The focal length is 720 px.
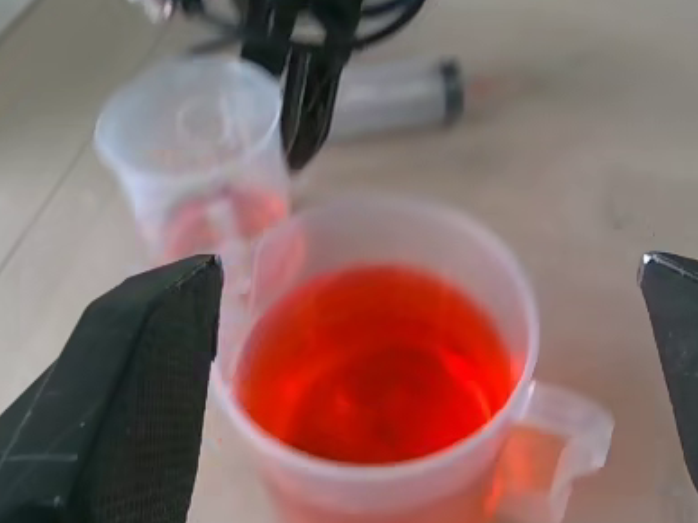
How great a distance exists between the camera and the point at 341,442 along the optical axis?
25.5 cm

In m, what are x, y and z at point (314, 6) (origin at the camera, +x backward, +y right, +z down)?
(-0.315, -0.015, -0.113)

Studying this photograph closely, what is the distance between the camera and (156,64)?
466 millimetres

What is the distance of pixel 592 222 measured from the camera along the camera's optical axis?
35.9cm

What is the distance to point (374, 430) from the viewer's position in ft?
0.842

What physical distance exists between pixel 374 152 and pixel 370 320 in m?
0.147

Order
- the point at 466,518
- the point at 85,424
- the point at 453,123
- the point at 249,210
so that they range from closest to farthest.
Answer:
the point at 85,424 → the point at 466,518 → the point at 249,210 → the point at 453,123

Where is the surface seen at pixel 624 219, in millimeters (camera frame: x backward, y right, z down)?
(-360, 140, -21)

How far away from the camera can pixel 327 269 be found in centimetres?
26.5

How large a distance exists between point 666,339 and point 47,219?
1.141ft

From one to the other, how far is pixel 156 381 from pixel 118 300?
0.037 feet

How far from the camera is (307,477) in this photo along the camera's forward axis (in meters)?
0.199

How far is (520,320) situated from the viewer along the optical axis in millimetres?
220

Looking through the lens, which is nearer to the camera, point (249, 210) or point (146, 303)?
point (146, 303)

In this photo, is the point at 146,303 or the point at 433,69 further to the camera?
the point at 433,69

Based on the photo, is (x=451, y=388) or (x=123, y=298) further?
(x=451, y=388)

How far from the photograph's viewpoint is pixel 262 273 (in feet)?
0.833

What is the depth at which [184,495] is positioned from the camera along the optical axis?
81mm

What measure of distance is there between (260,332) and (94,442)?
0.183 m

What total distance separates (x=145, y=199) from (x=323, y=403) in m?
0.123

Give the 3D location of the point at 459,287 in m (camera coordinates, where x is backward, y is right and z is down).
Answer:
(-0.249, 0.038, 0.009)

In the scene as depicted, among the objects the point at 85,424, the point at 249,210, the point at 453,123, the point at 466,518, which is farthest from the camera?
the point at 453,123

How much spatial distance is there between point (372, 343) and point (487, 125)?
18.5 centimetres
